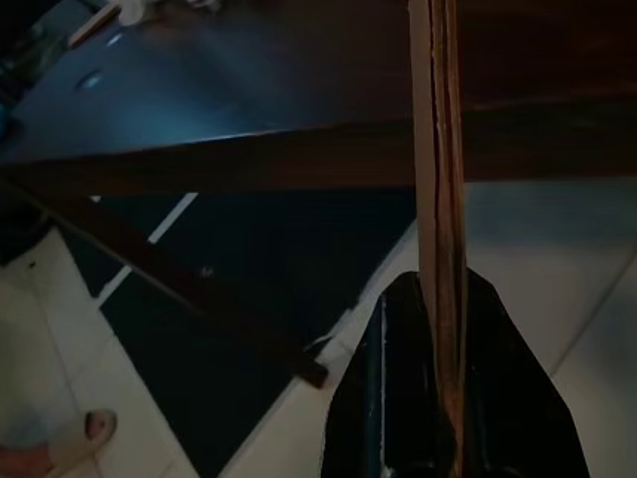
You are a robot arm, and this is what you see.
Question: farther from camera: pixel 605,282 or pixel 334,462?
Answer: pixel 605,282

Question: farther from camera: pixel 560,83 or pixel 458,327?
Answer: pixel 560,83

Question: farther from camera: pixel 446,443 or pixel 608,267?
Answer: pixel 608,267

Question: Is it more than 60 centimetres from the camera to pixel 259,134? Reply YES or NO.
Answer: NO

